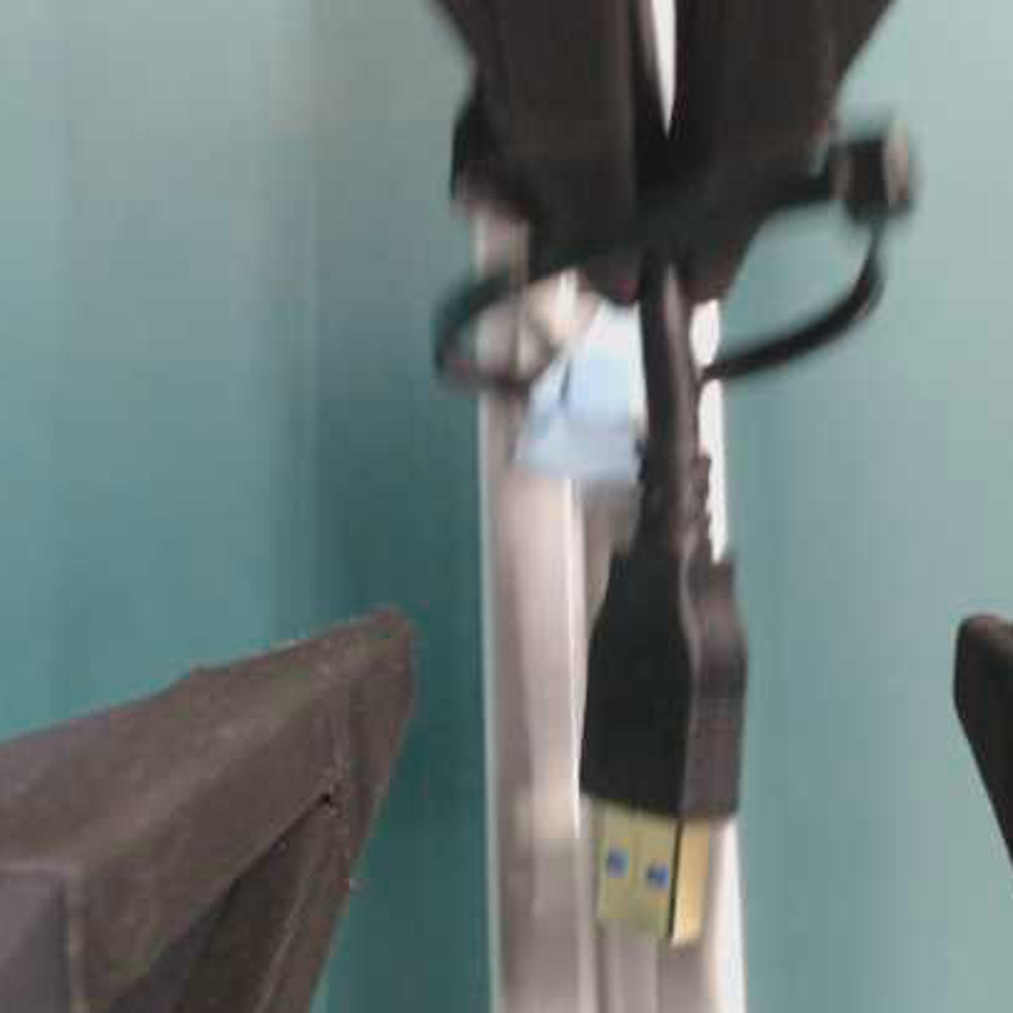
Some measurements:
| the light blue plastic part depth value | 0.185 m |
